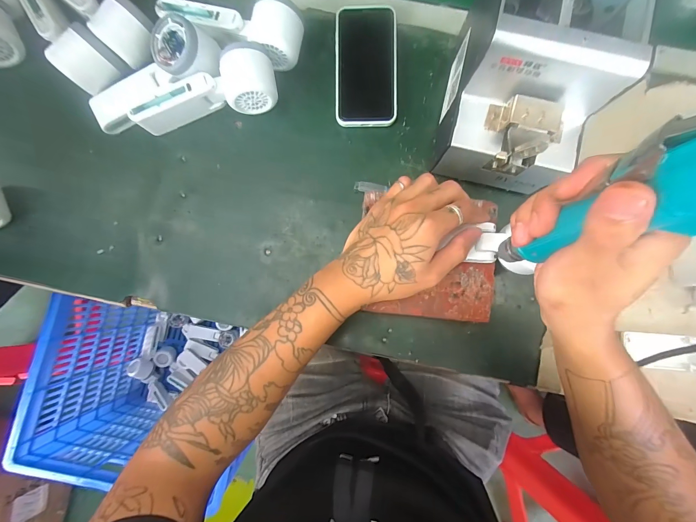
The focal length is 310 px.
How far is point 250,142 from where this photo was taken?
0.39 m

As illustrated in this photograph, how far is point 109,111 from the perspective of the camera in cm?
37.3

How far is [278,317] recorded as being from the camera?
0.961ft

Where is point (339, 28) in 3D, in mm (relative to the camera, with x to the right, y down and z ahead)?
(-10, -285, 382)

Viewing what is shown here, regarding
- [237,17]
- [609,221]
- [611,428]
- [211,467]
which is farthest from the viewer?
[237,17]

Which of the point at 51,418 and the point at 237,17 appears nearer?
the point at 237,17

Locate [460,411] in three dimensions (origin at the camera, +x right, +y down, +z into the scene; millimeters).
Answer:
(179, 239, 494)

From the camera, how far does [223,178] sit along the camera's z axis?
0.38 m

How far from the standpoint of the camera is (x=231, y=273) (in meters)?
0.37

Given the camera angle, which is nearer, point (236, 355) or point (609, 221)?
point (609, 221)

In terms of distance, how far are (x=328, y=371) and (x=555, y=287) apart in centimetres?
40.3

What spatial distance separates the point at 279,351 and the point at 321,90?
31.4 centimetres

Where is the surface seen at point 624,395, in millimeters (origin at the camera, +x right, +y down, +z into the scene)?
(211, 102, 237)

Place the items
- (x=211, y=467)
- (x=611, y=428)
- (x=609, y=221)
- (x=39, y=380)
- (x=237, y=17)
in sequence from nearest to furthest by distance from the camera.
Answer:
(x=609, y=221) < (x=611, y=428) < (x=211, y=467) < (x=237, y=17) < (x=39, y=380)

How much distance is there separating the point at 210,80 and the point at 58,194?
0.23 metres

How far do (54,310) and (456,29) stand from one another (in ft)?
3.09

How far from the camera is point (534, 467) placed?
851 mm

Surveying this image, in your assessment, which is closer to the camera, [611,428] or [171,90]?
[611,428]

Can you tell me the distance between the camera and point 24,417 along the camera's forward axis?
0.67 meters

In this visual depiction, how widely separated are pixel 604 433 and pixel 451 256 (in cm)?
18.5

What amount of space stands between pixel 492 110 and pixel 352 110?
0.16 meters

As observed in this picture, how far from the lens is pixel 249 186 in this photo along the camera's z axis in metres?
0.38

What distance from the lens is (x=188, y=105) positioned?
1.178ft
